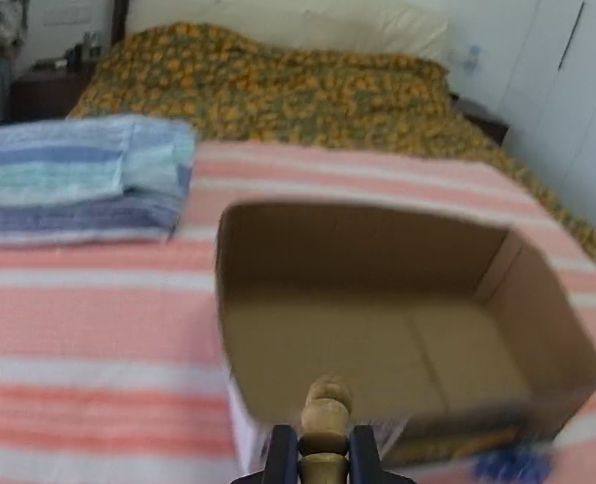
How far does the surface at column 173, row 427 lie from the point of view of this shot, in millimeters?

292

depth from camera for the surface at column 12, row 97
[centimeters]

188

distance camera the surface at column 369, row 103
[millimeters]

1997

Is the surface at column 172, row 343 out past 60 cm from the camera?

No

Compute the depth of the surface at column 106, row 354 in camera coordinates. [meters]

0.33

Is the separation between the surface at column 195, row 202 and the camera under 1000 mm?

Yes

